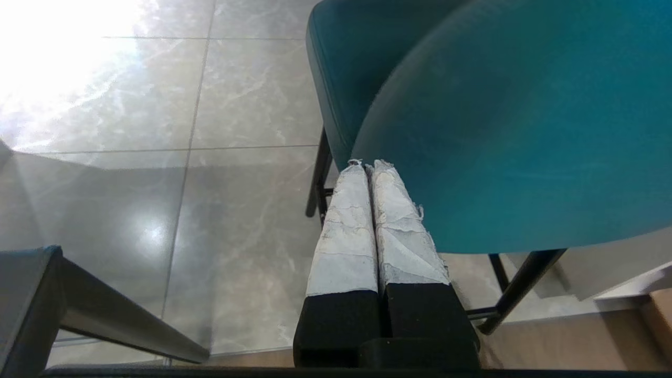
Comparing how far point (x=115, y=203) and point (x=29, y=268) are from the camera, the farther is point (x=115, y=203).
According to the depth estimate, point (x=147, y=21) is 144.4 cm from the camera.
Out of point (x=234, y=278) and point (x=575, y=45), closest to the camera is point (x=575, y=45).
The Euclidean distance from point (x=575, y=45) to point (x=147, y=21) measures 172.8 cm.
